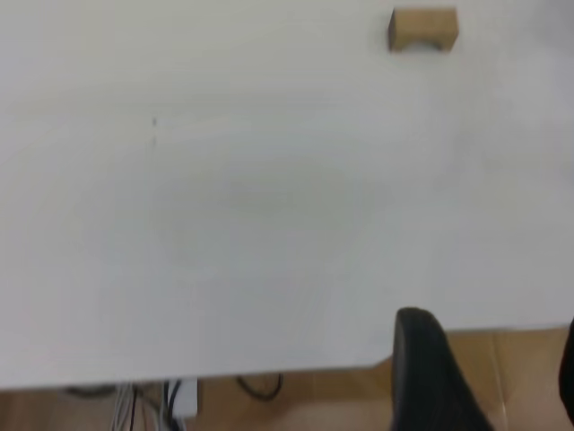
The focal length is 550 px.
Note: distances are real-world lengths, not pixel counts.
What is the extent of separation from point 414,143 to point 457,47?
117 millimetres

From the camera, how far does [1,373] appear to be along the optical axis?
0.442 m

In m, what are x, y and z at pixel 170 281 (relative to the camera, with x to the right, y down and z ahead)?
(-0.104, 0.050, 0.469)

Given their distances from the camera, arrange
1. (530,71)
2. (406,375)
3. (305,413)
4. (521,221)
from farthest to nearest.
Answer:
(305,413) → (530,71) → (521,221) → (406,375)

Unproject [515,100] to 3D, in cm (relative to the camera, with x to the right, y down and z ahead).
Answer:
(21.4, -11.8, 53.4)

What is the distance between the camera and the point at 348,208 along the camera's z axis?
0.495 metres

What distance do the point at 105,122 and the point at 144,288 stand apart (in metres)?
0.164

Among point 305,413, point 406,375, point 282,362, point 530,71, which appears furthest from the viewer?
point 305,413

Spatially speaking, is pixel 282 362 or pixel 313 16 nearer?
pixel 282 362

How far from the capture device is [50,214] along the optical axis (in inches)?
19.08

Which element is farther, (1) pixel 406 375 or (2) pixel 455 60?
(2) pixel 455 60

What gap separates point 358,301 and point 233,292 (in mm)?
106

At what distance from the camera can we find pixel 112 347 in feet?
1.478

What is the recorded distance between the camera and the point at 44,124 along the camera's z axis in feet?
1.680

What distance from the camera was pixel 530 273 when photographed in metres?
0.480

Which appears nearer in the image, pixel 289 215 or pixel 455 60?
pixel 289 215

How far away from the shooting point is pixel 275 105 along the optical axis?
1.725ft

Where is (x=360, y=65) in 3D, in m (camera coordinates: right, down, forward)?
(0.067, -0.154, 0.542)

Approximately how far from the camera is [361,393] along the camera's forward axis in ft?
3.512

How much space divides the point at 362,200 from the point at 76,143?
0.875 ft

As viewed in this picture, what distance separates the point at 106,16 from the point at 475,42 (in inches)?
14.52

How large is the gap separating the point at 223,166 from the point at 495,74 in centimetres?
28.0

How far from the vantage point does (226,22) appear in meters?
0.553
